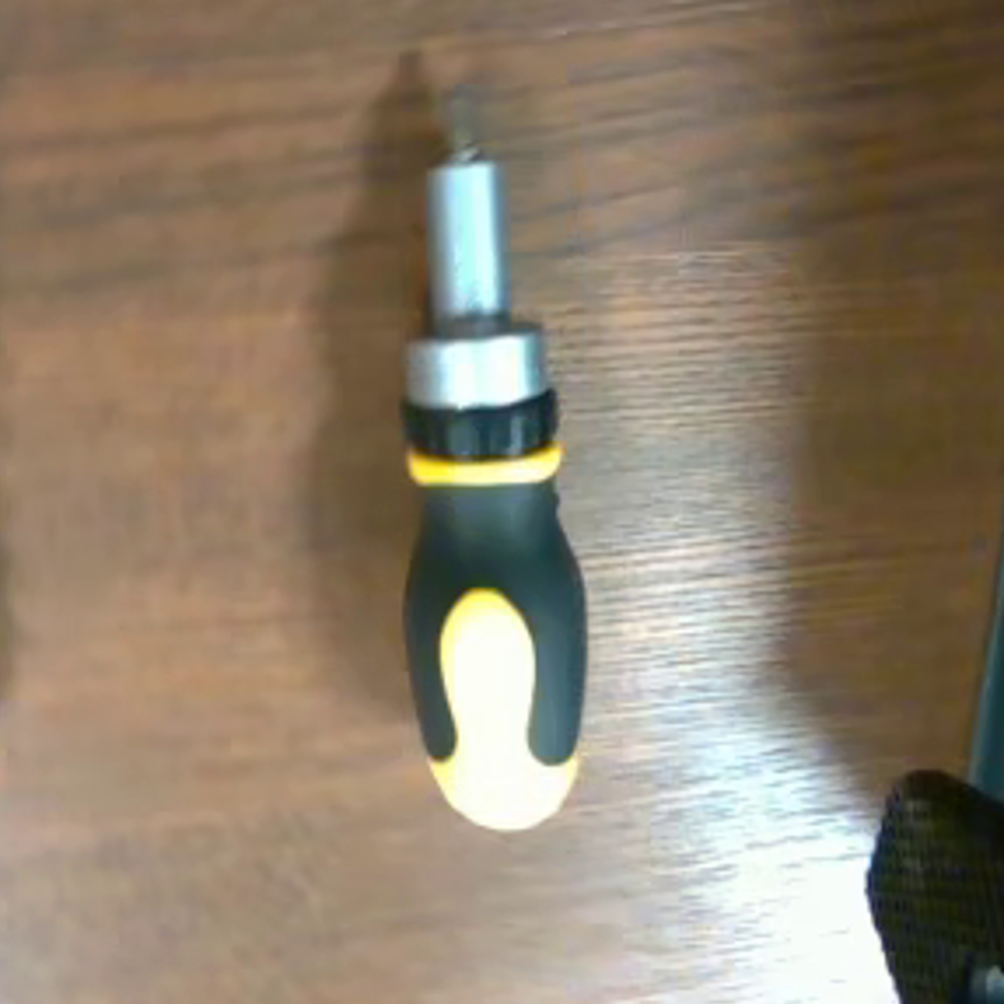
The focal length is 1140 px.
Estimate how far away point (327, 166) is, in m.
0.18
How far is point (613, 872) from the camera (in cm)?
22.9
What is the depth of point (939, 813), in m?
0.09
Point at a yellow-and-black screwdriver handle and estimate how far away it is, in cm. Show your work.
Pixel: (495, 585)
Edge pixels: (407, 638), (585, 638)
Span in the image = 585 - 407 = 178 px
Actual span ≈ 2.8 cm
Distance = focal length * actual span / span in the image = 1140 * 2.8 / 178 = 17.9 cm
